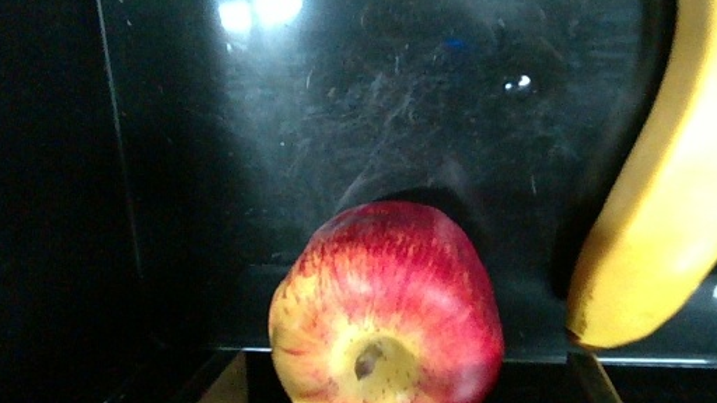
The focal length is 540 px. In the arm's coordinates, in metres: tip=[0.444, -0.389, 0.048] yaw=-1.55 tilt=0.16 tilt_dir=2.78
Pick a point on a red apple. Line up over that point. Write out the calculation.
Red apple: at (385, 326)
Where the gripper would land: (405, 381)
Gap right in the image: about -0.002 m
Gap up in the image: about 0.027 m
Image right, in the arm's axes = (cos(yaw), sin(yaw)) = (cos(-1.55), sin(-1.55)) = (0.021, -1.000)
Image up, in the arm's axes = (-sin(yaw), cos(yaw)) = (1.000, 0.021)
Move = gap right * image right + gap up * image up = -0.002 * (0.021, -1.000) + 0.027 * (1.000, 0.021) = (0.027, 0.003) m
New position = tip + move = (0.444, -0.389) + (0.027, 0.003) = (0.471, -0.386) m
Length of the move = sqrt(0.027^2 + 0.003^2) = 0.027 m
Lined up to begin with (within 0.02 m)? 0.027 >= 0.02, so no
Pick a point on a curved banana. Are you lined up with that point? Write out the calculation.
Curved banana: at (714, 102)
Where the gripper would land: (405, 381)
Gap right in the image: about 0.088 m
Gap up in the image: about 0.082 m
Image right, in the arm's axes = (cos(yaw), sin(yaw)) = (cos(-1.55), sin(-1.55)) = (0.021, -1.000)
Image up, in the arm's axes = (-sin(yaw), cos(yaw)) = (1.000, 0.021)
Move = gap right * image right + gap up * image up = 0.088 * (0.021, -1.000) + 0.082 * (1.000, 0.021) = (0.084, -0.086) m
New position = tip + move = (0.444, -0.389) + (0.084, -0.086) = (0.528, -0.475) m
Length of the move = sqrt(0.084^2 + (-0.086)^2) = 0.120 m
Lined up (within 0.02 m)? 0.120 >= 0.02, so no
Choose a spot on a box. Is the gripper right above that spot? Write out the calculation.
Box: at (408, 45)
Where the gripper would land: (405, 381)
Gap right in the image: about -0.001 m
Gap up in the image: about 0.099 m
Image right, in the arm's axes = (cos(yaw), sin(yaw)) = (cos(-1.55), sin(-1.55)) = (0.021, -1.000)
Image up, in the arm's axes = (-sin(yaw), cos(yaw)) = (1.000, 0.021)
Move = gap right * image right + gap up * image up = -0.001 * (0.021, -1.000) + 0.099 * (1.000, 0.021) = (0.099, 0.003) m
New position = tip + move = (0.444, -0.389) + (0.099, 0.003) = (0.543, -0.386) m
Length of the move = sqrt(0.099^2 + 0.003^2) = 0.099 m
Lined up (within 0.02 m)? 0.099 >= 0.02, so no
